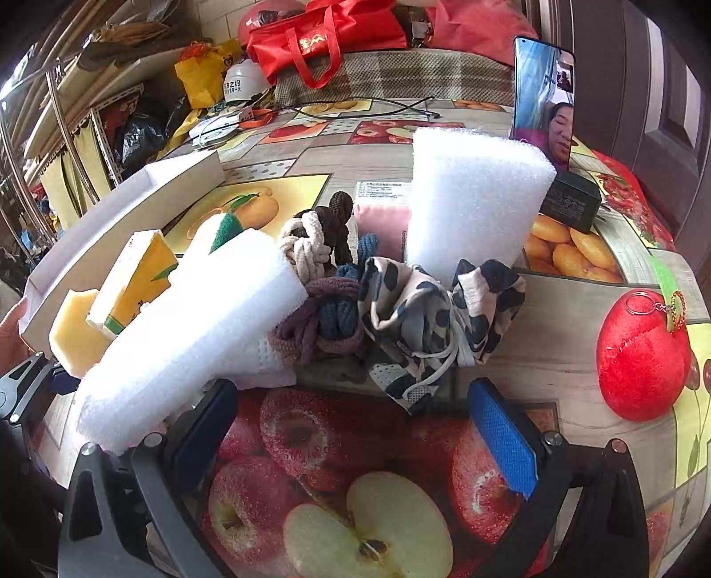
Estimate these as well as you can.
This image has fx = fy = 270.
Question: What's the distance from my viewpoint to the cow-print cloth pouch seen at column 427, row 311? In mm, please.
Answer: 84 millimeters

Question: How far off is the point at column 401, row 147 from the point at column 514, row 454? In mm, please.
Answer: 312 millimeters

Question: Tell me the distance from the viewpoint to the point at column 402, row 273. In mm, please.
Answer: 85 millimeters

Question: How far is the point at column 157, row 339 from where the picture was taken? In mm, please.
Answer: 73 millimeters

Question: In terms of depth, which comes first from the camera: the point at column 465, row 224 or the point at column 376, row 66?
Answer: the point at column 465, row 224

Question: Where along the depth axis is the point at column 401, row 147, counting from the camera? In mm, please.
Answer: 280 millimeters

